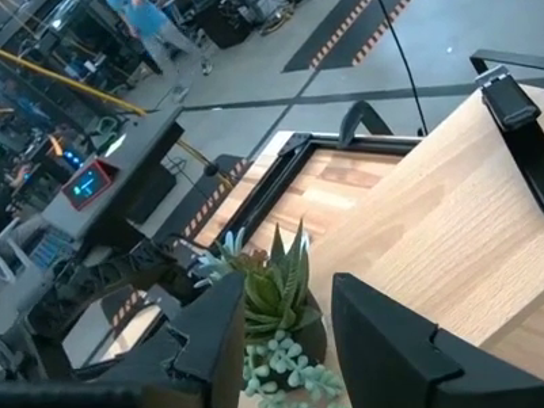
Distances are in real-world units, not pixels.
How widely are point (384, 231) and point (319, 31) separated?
4.117 meters

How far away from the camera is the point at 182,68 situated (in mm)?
6207

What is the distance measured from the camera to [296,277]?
30.8cm

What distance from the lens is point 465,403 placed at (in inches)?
2.14

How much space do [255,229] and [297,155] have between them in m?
0.177

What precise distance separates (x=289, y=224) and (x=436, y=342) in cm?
71.5

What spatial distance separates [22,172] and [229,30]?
309.1 centimetres

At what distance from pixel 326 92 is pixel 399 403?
3.307 metres

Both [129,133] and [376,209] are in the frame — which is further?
[129,133]

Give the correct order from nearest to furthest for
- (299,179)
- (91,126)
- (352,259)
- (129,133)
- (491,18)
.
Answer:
(352,259) → (299,179) → (129,133) → (91,126) → (491,18)

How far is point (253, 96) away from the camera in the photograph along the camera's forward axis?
166.07 inches

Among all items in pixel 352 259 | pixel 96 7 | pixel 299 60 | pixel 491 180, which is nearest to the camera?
pixel 491 180

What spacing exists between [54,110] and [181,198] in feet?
7.141

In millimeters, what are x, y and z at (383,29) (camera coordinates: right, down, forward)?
(819, -1290, 3324)

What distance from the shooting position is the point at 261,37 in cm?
539.1

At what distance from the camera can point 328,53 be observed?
146.11 inches

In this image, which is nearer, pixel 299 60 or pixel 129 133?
pixel 129 133

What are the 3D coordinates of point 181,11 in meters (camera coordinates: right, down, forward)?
(-1.140, -2.407, 5.524)

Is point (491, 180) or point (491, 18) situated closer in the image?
point (491, 180)

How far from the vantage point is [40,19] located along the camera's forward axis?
4920 mm

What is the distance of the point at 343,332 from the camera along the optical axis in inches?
3.80

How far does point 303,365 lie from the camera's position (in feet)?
0.993

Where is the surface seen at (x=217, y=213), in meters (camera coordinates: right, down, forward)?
(-0.123, 0.022, 0.997)
